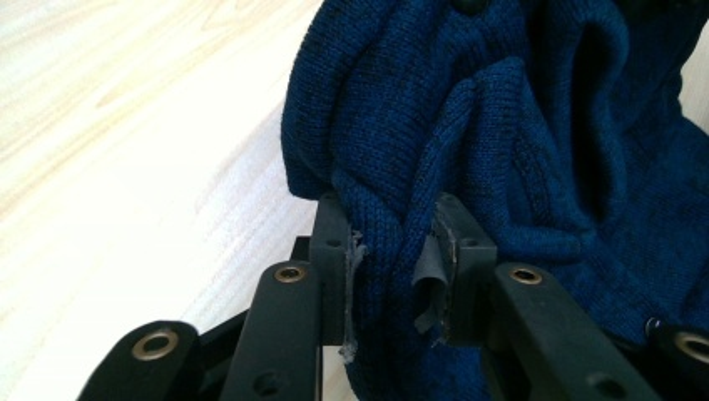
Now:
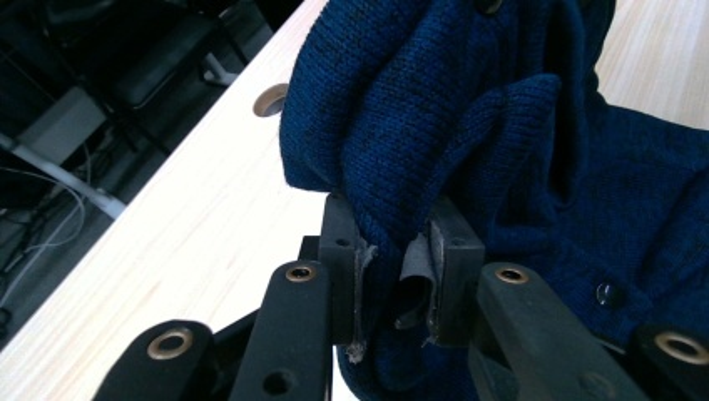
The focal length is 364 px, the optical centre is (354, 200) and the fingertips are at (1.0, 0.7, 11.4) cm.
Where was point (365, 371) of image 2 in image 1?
[462, 299]
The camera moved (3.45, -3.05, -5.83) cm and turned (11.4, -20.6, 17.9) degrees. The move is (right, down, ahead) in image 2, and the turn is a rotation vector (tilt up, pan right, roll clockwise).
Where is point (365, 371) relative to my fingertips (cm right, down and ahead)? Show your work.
Match in image 1: (462, 299)
Lens distortion: small
With the camera's turn undone = (462, 299) rotated by (-11.4, 20.6, -17.9) degrees = (695, 339)
Parallax in x = 695 - 365 = 330 px
Pixels from centre = 695 - 354 = 341 px
Depth = (focal length · move right - pixels from centre · move ahead) / parallax = (364 · 3.45 - 341 · (-5.83)) / 330 = (1255.8 - (-1988.03)) / 330 = 3243.83 / 330 = 9.8 cm
Right of the camera = (x - centre x) · depth / focal length = (365 - 354) · 9.8 / 364 = 0.3 cm
Down from the camera = (y - centre y) · depth / focal length = (371 - 200) · 9.8 / 364 = 4.6 cm
From the fingertips = (right, down, depth) - fingertips = (0.3, 4.6, 9.8) - (1.0, 0.7, 11.4) = (-0.7, 3.9, -1.6) cm
Is that point where the fingertips would close? no
